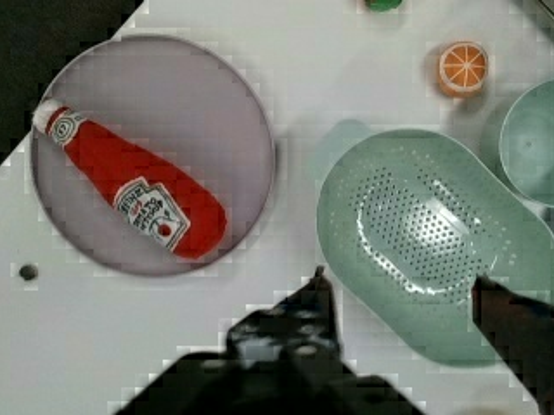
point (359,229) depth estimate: 0.526 m
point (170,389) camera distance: 0.097 m
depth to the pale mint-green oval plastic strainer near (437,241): 0.521 m
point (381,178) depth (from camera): 0.523 m
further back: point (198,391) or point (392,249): point (392,249)
